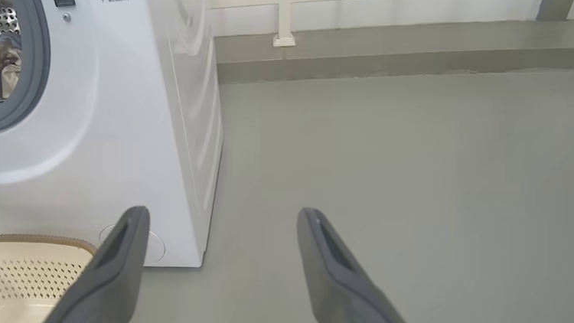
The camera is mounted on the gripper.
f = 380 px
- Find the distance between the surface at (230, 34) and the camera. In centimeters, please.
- about 140.7cm
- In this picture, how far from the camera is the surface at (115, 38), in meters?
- about 0.391m
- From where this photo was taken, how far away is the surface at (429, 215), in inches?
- about 31.0in
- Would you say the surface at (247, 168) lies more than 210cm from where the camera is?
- no
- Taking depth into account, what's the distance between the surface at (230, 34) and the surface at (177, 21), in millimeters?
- about 963mm
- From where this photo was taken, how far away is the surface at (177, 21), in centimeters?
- about 48.9cm
